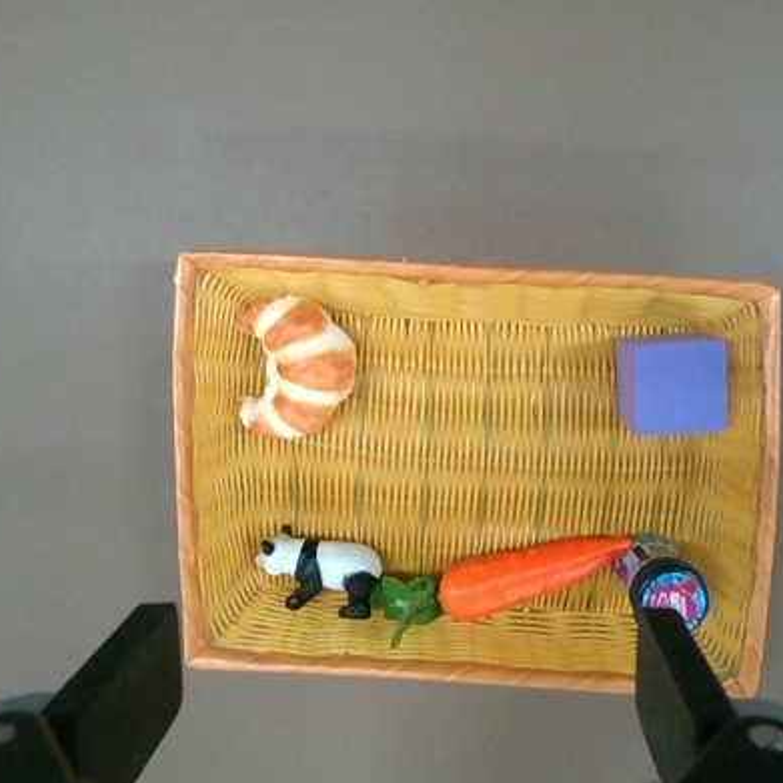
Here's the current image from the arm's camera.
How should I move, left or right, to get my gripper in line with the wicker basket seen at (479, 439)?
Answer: I'd say right.
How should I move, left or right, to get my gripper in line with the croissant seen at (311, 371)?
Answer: I'd say left.
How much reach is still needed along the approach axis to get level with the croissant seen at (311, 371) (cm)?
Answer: 35.6 cm forward.
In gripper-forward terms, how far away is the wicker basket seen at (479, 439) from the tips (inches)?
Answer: 16.0 in or so.
